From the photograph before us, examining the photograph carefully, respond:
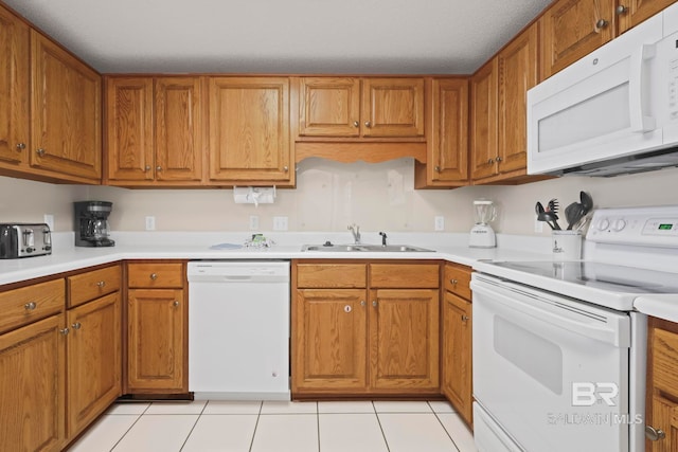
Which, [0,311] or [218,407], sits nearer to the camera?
[0,311]

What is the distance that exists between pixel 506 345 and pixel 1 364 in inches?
73.8

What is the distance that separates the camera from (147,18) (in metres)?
2.10

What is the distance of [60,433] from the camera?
5.81 feet

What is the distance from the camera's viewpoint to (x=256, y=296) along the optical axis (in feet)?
7.70

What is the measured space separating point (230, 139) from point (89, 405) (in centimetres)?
170

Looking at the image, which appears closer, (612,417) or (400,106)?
(612,417)

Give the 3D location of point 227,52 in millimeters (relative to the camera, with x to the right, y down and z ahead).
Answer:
(-703, -1093, 2494)

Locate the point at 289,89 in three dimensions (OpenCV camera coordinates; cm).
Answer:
(-33, -91, 263)

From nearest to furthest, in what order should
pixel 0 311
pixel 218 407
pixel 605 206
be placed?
1. pixel 0 311
2. pixel 605 206
3. pixel 218 407

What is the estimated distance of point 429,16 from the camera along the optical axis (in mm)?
2098

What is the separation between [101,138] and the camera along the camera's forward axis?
2.60m

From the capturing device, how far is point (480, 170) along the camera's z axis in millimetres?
2516

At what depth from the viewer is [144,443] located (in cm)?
195

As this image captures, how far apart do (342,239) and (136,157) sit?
1523 millimetres

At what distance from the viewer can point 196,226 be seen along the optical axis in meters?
2.96

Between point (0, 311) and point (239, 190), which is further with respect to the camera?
point (239, 190)

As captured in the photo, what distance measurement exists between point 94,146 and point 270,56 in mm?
1266

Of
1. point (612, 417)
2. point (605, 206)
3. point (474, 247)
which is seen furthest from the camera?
point (474, 247)

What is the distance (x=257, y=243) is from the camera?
2.75 meters

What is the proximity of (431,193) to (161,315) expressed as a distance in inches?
80.3

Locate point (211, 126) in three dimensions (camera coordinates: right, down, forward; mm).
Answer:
(-840, -655, 2609)

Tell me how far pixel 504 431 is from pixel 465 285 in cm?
72
